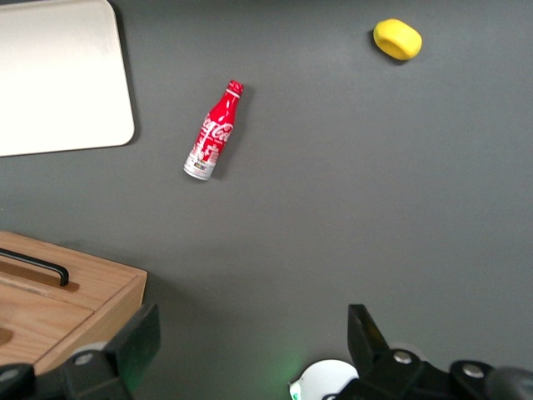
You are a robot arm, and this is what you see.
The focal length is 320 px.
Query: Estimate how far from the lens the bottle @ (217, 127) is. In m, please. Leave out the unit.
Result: 0.569
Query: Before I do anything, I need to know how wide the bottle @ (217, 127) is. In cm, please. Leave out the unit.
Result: 4.8
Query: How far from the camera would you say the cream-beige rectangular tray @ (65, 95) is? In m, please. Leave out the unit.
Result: 0.618
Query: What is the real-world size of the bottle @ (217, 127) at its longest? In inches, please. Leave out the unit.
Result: 7.4
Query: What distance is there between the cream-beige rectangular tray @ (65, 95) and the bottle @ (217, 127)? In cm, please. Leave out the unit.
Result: 31.8
